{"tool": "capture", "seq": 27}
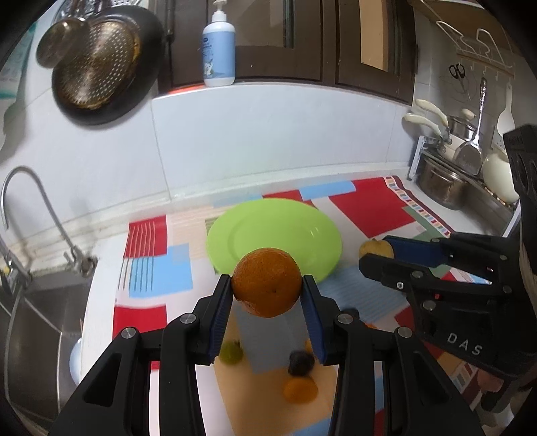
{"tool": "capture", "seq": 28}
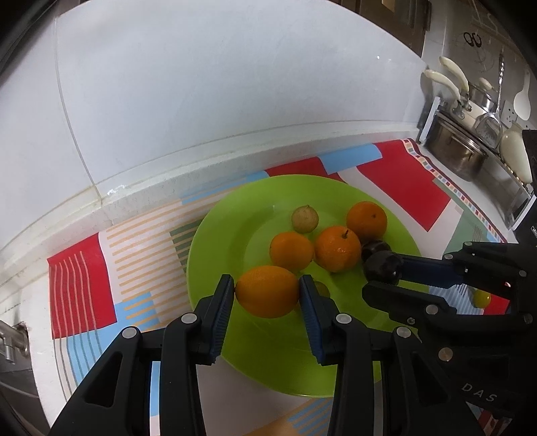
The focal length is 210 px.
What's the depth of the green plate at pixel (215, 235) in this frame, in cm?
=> 17.5 cm
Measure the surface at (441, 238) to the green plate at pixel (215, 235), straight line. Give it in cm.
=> 29.5 cm
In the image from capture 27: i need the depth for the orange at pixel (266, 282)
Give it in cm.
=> 10.0 cm
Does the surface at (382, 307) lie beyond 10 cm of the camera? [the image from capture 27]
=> yes
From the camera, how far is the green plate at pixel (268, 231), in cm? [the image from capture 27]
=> 36.5 cm
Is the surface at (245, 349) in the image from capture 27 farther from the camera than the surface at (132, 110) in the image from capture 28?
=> yes
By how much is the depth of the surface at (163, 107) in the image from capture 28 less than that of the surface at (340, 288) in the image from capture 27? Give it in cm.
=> 12.9 cm
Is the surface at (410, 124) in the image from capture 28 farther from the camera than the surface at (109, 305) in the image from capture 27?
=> yes
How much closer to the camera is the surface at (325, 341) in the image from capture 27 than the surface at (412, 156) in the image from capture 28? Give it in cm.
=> 29.3 cm
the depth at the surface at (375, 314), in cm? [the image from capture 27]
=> 23.6 cm
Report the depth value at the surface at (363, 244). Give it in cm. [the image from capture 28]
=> 18.0 cm
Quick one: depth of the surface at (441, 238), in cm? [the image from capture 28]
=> 21.3 cm
